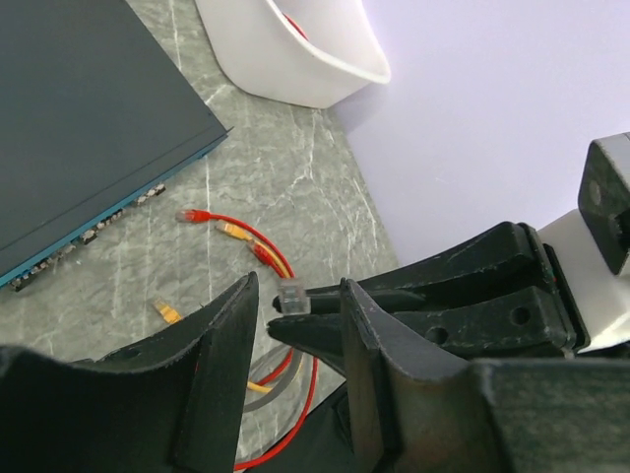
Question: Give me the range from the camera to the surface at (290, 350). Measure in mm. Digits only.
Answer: 500

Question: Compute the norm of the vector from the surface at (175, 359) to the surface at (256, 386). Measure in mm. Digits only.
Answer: 391

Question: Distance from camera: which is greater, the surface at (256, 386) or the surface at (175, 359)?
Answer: surface at (256, 386)

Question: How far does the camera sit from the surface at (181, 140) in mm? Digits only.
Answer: 435

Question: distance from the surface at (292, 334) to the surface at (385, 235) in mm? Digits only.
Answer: 647

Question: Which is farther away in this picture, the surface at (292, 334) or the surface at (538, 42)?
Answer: surface at (538, 42)

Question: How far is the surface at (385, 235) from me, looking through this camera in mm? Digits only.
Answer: 809

